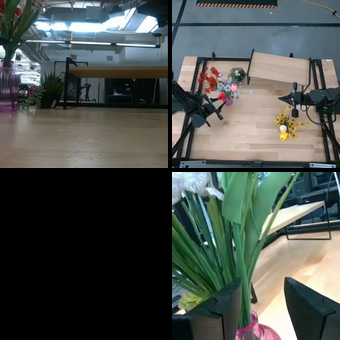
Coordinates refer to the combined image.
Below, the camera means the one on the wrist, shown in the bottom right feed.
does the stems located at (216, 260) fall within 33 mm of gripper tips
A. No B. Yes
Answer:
A
